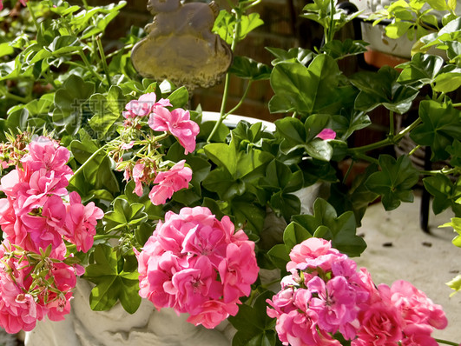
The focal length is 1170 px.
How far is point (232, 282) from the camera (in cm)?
94.9
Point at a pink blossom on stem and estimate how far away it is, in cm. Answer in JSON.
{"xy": [319, 299], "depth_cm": 89.9}
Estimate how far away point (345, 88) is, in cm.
113.7
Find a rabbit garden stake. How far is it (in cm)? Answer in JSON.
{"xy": [181, 41], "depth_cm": 118.0}
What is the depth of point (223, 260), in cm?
94.4
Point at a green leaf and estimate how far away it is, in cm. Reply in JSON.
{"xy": [308, 87], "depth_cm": 112.4}
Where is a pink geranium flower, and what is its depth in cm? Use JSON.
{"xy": [197, 266], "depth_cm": 93.6}
